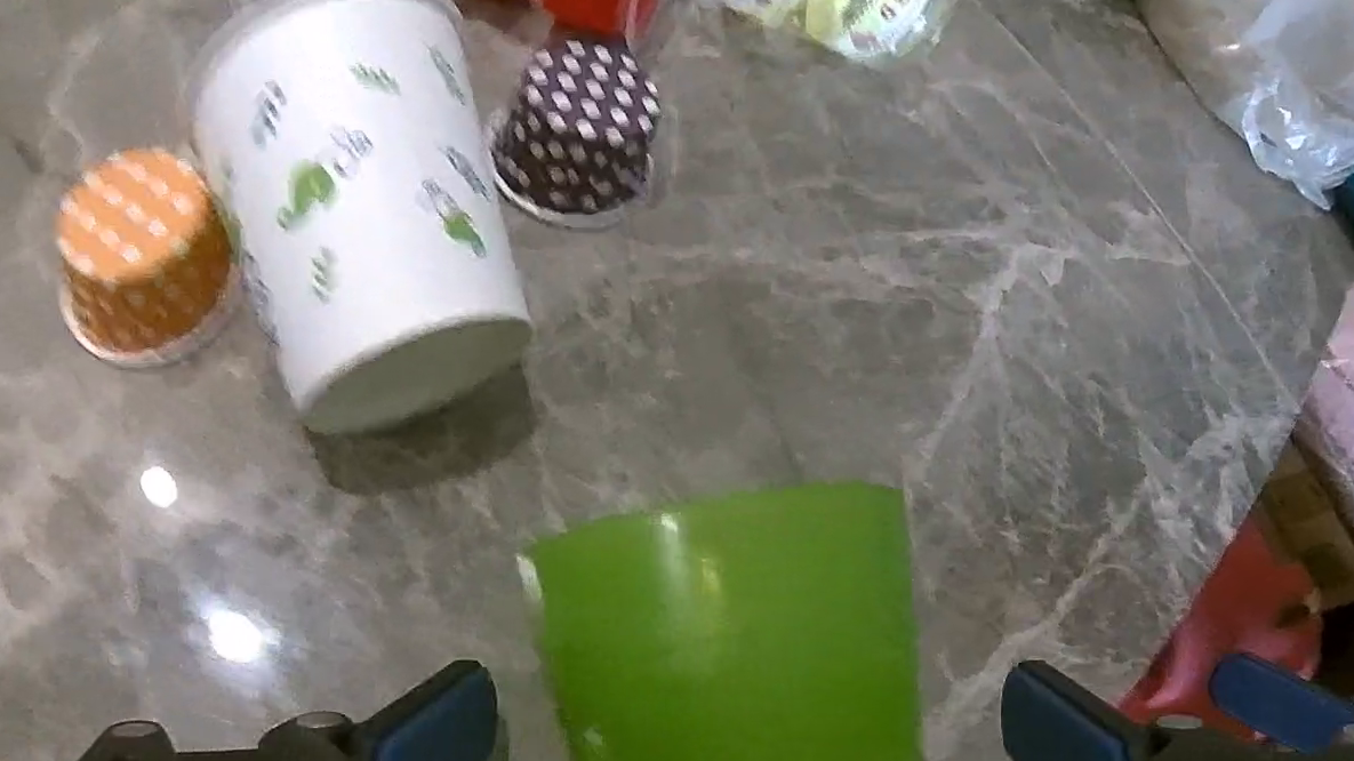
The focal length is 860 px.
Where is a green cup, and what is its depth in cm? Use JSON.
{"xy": [731, 648], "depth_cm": 11.9}
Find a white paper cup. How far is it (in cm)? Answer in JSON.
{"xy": [331, 106], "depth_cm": 13.9}
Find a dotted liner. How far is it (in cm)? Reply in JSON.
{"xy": [210, 323], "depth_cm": 17.2}
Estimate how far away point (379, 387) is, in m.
0.156
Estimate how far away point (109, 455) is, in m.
0.154
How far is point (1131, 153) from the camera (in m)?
0.379
